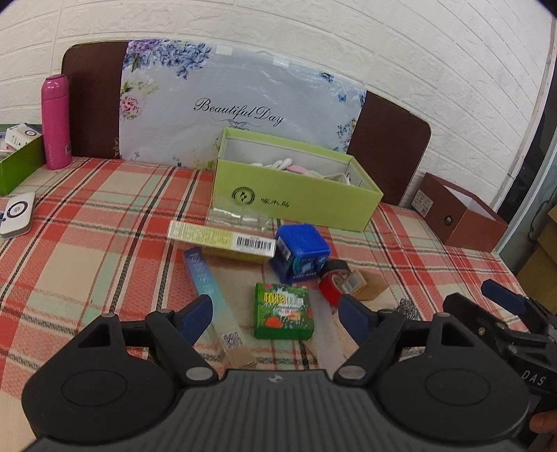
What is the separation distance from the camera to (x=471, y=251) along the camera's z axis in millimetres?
554

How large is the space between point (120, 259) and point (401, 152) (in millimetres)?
600

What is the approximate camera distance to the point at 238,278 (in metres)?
0.31

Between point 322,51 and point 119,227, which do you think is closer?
point 119,227

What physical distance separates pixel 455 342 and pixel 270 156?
0.48m

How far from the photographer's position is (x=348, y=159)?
0.53m

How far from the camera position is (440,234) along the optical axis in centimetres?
53.8

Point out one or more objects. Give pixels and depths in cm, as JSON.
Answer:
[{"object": "plaid bench", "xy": [87, 236], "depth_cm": 27.9}, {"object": "green packet", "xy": [284, 311], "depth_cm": 26.4}]

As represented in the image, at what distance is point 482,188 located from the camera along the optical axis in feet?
2.20

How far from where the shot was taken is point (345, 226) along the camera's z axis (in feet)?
1.48

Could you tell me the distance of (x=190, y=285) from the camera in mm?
283

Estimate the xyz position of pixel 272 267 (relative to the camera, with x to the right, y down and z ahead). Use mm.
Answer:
(-3, 42, 337)

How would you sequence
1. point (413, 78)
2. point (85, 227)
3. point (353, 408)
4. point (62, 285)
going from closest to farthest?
point (353, 408), point (62, 285), point (85, 227), point (413, 78)

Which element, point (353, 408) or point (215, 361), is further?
point (215, 361)

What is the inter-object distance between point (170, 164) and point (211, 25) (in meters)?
0.30

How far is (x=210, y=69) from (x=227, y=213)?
0.884ft

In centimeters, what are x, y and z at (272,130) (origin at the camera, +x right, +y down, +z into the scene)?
(-0.6, -20.6, 48.1)

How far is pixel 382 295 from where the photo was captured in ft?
1.17
